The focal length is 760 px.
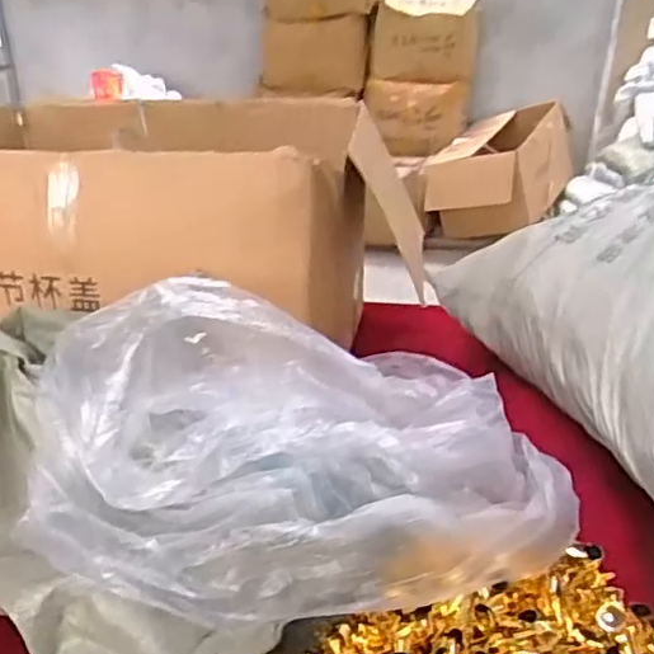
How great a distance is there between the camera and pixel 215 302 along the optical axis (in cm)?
73.1

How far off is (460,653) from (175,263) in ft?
2.184

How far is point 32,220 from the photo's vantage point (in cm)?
103.8

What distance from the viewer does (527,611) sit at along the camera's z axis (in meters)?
0.678

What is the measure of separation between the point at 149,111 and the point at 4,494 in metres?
0.836

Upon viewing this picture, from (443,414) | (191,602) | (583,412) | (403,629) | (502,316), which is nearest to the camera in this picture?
(191,602)

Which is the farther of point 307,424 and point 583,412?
point 583,412

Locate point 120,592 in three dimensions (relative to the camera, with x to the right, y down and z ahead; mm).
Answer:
(-170, 218, 584)

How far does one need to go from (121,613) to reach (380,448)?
0.931 feet

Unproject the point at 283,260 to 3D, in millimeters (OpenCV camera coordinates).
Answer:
(-60, -80, 1031)

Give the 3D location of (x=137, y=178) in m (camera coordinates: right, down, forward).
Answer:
(-0.248, -0.184, 1.019)

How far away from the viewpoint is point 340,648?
0.637 m

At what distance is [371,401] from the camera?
2.611 feet

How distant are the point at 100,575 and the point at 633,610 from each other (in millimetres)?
502

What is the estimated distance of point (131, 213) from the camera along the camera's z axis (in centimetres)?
103.5

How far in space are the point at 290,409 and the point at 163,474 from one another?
0.139m

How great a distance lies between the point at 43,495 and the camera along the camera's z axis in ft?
2.431

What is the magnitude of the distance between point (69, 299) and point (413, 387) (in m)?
0.525

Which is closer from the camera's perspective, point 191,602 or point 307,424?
point 191,602

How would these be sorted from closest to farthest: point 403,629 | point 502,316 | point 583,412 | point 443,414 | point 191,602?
point 191,602 → point 403,629 → point 443,414 → point 583,412 → point 502,316

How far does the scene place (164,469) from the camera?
71.6 cm

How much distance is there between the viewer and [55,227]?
1037mm

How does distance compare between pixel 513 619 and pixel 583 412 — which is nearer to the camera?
pixel 513 619
